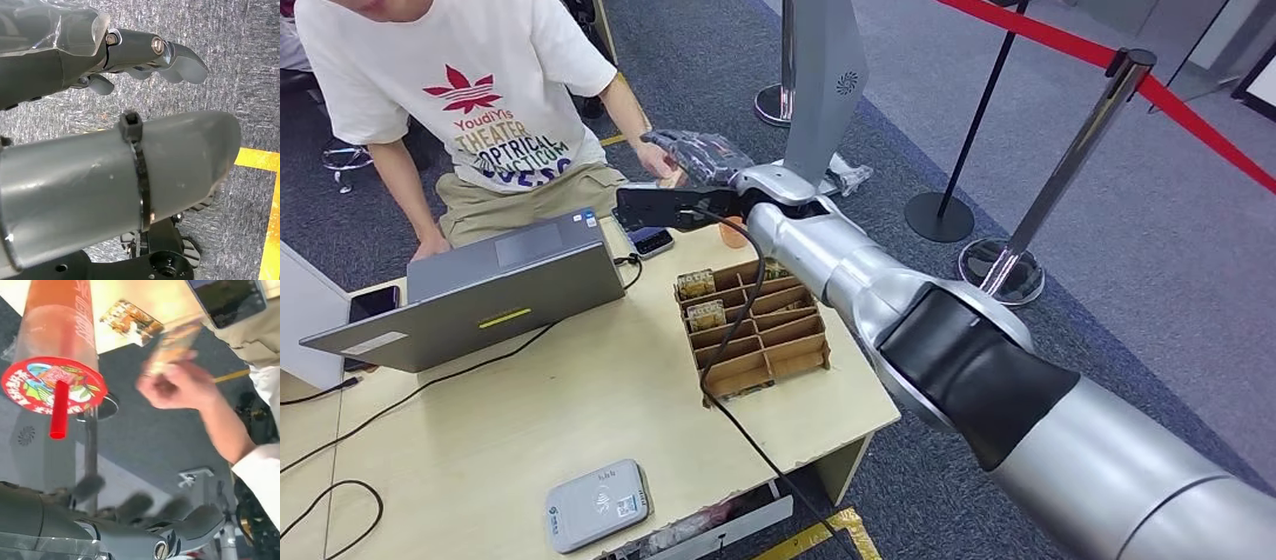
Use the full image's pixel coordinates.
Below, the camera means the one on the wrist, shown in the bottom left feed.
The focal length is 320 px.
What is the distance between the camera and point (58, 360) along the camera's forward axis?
0.27m

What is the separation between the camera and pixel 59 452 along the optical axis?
1.28 metres

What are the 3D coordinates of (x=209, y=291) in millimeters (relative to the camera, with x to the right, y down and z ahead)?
(90, -165, 421)

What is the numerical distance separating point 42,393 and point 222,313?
11.33 inches

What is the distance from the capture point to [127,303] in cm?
43.9

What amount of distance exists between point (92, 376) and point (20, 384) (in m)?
0.07

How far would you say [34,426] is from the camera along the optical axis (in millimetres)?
1299

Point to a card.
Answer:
(174,343)

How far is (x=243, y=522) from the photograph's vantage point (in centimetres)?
175.7

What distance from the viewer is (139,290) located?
42.1cm

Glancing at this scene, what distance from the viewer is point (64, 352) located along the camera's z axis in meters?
0.27

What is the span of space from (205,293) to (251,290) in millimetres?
60

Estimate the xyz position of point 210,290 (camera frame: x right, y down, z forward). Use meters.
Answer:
(0.090, -0.165, 0.420)

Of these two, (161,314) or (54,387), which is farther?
(161,314)

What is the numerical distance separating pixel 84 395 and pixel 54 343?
2.22 inches

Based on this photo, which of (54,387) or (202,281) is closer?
(54,387)

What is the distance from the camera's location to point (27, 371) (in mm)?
270
